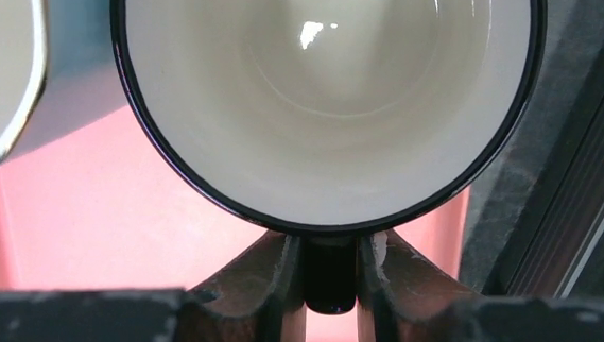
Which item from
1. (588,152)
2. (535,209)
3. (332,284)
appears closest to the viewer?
(332,284)

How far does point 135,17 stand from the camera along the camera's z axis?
99 millimetres

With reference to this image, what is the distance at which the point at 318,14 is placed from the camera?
138 mm

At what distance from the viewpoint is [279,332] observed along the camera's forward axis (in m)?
0.071

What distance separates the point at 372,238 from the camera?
0.104 m

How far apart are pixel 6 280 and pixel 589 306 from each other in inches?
10.52

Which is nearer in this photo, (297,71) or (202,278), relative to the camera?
(297,71)

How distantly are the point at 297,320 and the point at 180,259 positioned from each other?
0.449 ft

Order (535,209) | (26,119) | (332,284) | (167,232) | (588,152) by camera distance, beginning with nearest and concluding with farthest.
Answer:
(26,119)
(332,284)
(588,152)
(535,209)
(167,232)

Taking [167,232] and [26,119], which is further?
[167,232]

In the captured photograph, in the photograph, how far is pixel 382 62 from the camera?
136mm

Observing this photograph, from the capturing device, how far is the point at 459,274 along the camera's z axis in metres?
0.214

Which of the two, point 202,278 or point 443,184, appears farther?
point 202,278

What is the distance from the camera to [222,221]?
21.6cm

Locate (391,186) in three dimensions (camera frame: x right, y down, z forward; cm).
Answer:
(2.1, 0.4, 10.5)

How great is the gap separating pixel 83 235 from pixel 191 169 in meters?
0.153

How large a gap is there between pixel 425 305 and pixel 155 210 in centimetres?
17.5

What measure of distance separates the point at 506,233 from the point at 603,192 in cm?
6.2

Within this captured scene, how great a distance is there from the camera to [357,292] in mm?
115

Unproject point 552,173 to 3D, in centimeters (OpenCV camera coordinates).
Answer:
(10.5, 0.1, 18.4)

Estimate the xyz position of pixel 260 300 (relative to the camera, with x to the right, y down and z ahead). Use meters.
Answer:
(-0.006, 0.020, 0.073)

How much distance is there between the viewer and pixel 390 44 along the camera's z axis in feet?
0.440
